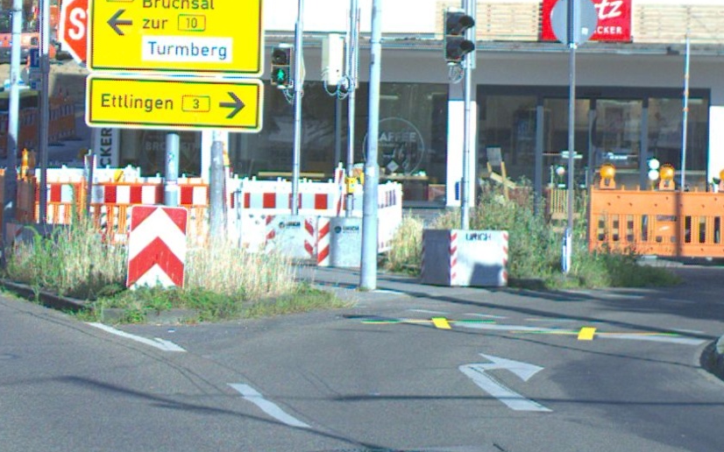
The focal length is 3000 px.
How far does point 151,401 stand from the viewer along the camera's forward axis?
18.5 m

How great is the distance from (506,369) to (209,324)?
5574mm

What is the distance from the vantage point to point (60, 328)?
83.1 feet

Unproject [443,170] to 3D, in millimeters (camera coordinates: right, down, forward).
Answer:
(1338, -908, 49622)

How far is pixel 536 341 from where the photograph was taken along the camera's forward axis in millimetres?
24550

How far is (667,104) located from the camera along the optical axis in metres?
53.4

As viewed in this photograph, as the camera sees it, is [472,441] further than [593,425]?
No

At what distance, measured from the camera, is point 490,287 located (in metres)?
32.1

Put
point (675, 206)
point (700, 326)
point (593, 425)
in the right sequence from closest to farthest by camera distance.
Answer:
1. point (593, 425)
2. point (700, 326)
3. point (675, 206)

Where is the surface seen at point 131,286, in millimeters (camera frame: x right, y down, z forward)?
(-2081, 540, 27108)

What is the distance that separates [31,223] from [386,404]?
19227 millimetres

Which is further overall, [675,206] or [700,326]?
[675,206]

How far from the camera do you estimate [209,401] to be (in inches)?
726

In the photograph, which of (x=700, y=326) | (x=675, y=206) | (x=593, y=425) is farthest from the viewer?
(x=675, y=206)

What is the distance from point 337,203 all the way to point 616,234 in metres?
5.04

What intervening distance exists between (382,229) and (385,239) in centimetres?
13

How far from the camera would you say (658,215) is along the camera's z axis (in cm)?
4240

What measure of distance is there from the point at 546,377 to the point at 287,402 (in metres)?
2.85

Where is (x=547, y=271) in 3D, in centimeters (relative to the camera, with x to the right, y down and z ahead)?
(204, 49, 3318)

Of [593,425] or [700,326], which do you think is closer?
[593,425]

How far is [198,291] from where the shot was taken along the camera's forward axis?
88.3 feet

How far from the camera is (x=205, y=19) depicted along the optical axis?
29.1 m

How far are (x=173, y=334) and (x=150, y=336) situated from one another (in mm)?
589
